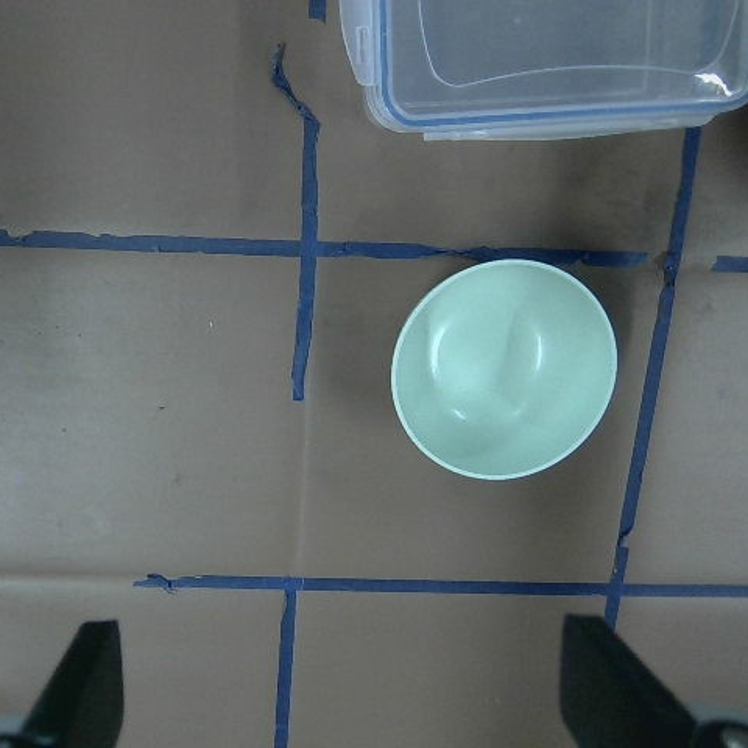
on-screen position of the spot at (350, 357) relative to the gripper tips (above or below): above
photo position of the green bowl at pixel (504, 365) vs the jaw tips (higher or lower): higher
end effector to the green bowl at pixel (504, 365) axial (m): 0.323
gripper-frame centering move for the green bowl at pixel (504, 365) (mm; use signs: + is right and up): 133, 34
